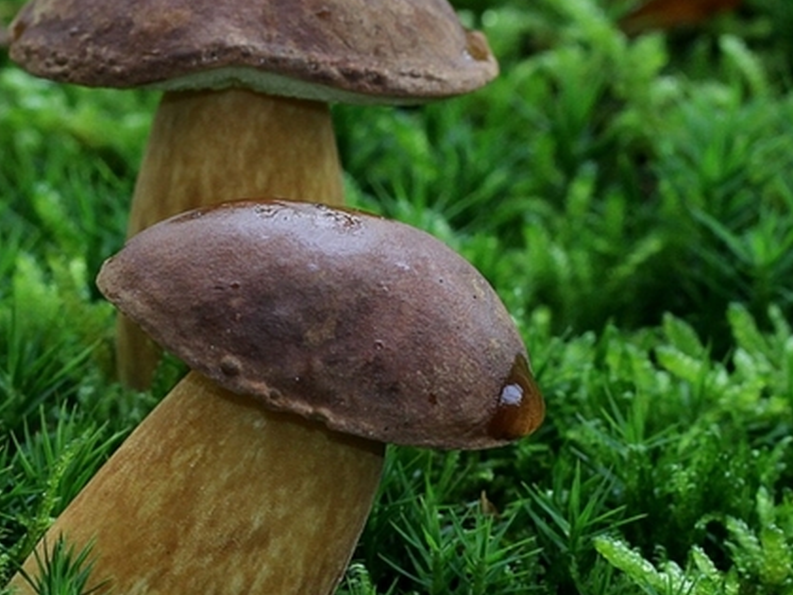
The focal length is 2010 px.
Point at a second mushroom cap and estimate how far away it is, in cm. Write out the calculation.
Position in the image: (333, 320)
Edge pixels: (121, 252), (540, 399)
Size in the image = sqrt((540 - 121)^2 + (399 - 252)^2) = 444 px
True size ≈ 5.3 cm
Depth = focal length * true size / size in the image = 2010 * 5.3 / 444 = 24.0 cm
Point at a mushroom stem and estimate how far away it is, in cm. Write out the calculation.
Position in the image: (219, 520)
Edge pixels: (12, 580), (378, 482)
Size in the image = sqrt((378 - 12)^2 + (580 - 482)^2) = 379 px
True size ≈ 4.8 cm
Depth = focal length * true size / size in the image = 2010 * 4.8 / 379 = 25.5 cm
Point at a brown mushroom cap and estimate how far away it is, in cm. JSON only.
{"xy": [246, 12], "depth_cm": 27.1}
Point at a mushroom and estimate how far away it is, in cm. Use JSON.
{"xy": [284, 410], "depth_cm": 24.2}
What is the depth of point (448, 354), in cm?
24.2
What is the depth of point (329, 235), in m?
0.245
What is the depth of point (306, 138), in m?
0.304
